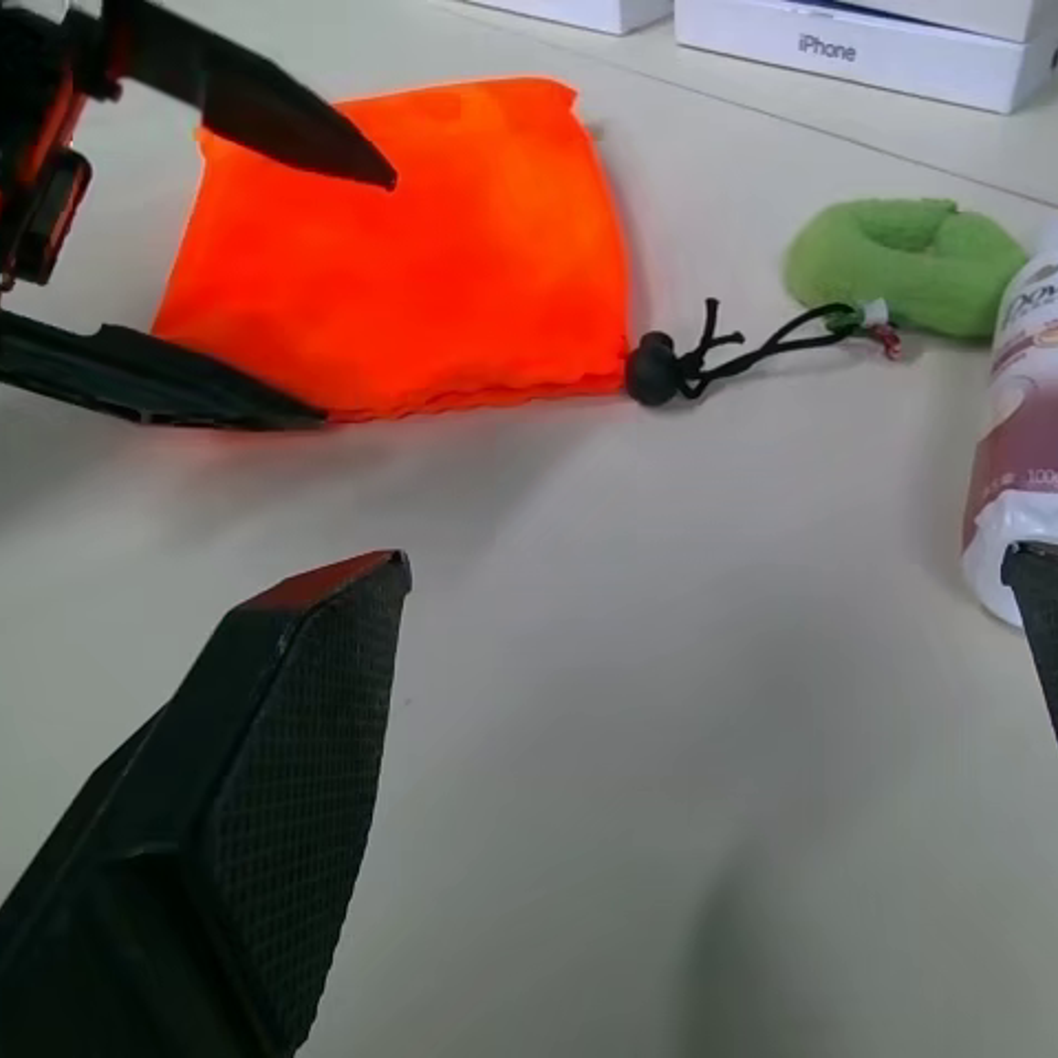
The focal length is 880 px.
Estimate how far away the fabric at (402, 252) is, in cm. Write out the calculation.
Actual size: about 13.8 cm
Edge pixels: (171, 278), (618, 229)
Apparent size = sqrt((618 - 171)^2 + (278 - 229)^2) = 450 px
Distance = focal length * actual size / apparent size = 880 * 13.8 / 450 = 27.0 cm
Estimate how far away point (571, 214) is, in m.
0.287
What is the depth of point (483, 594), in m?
0.193
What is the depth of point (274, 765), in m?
0.064
